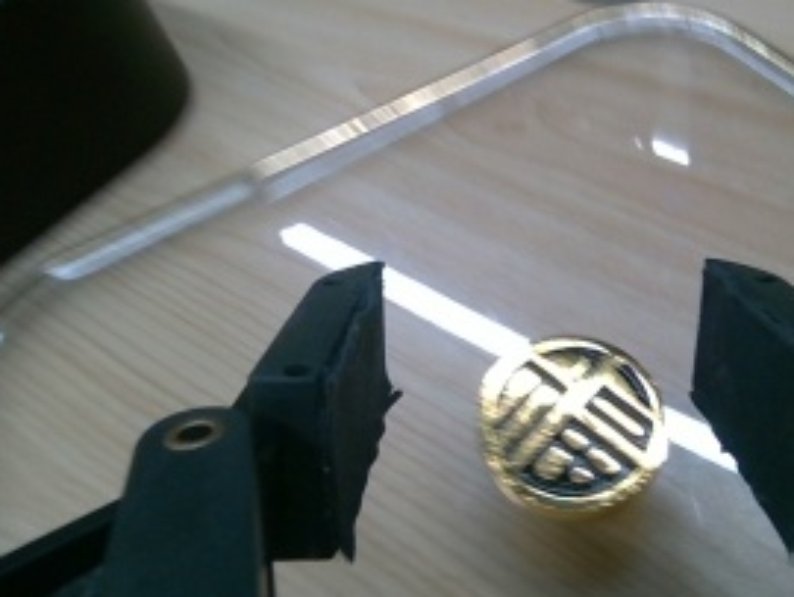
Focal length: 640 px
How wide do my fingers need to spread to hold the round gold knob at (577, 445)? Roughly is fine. 3 cm
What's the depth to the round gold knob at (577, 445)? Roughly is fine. 11 cm
